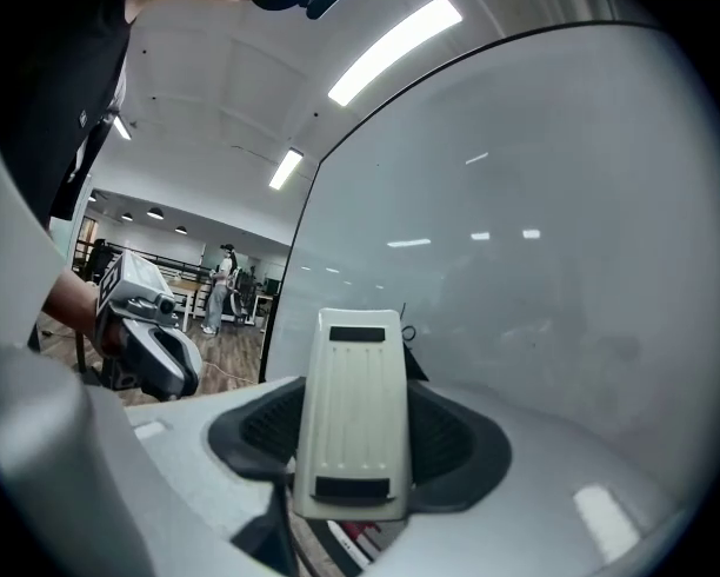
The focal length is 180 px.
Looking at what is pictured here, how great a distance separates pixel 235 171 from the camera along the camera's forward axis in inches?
119.13

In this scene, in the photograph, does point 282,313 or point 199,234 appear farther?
point 199,234

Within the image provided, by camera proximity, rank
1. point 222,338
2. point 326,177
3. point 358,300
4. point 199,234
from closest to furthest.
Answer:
point 358,300 < point 326,177 < point 222,338 < point 199,234

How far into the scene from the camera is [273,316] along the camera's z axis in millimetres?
628

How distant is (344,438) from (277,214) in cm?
477.0

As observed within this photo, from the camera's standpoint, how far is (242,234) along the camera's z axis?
3.895m

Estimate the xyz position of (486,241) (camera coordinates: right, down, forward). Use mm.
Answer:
(116, -43, 141)

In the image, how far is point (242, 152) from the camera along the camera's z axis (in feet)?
8.956

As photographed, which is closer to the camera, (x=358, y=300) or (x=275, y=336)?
(x=358, y=300)

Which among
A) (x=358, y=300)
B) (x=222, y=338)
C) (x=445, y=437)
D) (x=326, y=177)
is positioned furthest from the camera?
(x=222, y=338)

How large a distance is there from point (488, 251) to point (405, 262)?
0.094 m

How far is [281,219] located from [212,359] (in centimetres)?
342.3

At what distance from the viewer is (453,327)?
0.486ft

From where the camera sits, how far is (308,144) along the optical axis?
8.307 feet

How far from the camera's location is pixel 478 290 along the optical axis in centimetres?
13.9

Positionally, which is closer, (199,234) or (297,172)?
(297,172)

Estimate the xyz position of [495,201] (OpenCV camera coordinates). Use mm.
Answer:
(132, -84, 139)

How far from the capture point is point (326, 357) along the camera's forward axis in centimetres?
8.9

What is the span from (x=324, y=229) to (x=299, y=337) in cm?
27.3

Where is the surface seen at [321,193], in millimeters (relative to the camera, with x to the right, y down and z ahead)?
(-124, -310, 535)

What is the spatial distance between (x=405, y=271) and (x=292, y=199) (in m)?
4.725

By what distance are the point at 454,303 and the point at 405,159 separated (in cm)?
25.1

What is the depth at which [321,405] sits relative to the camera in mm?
74
